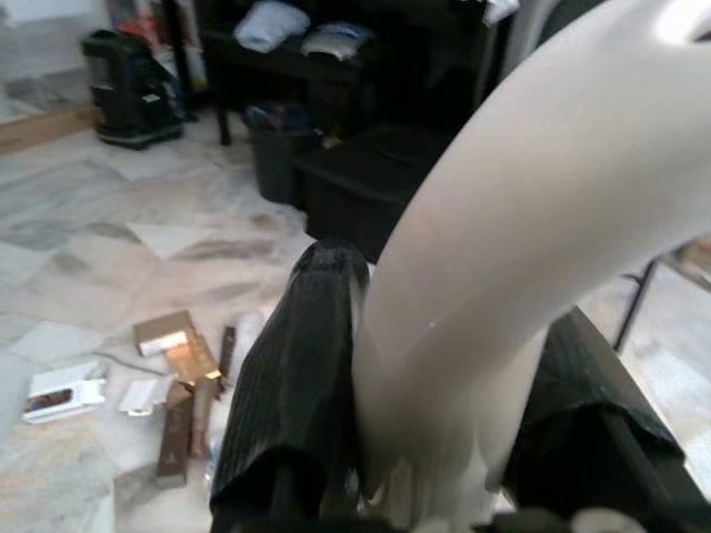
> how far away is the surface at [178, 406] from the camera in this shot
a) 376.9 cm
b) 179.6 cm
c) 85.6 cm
c
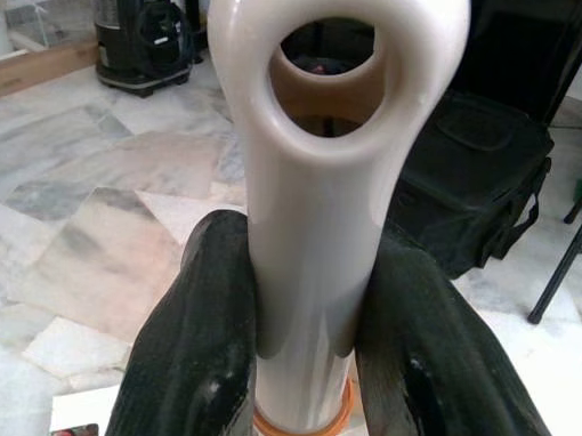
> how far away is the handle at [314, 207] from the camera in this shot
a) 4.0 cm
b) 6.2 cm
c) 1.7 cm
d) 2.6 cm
b
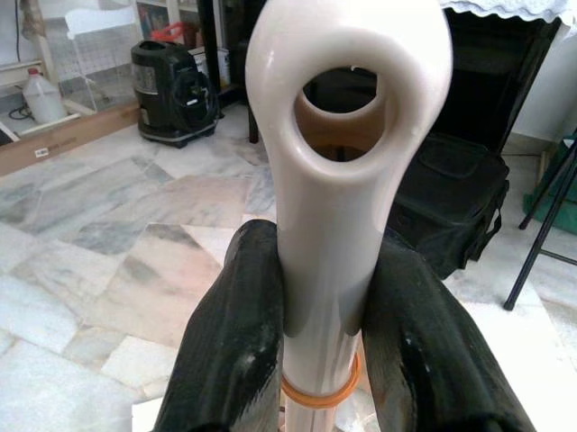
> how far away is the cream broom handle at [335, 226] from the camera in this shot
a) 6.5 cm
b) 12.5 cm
a
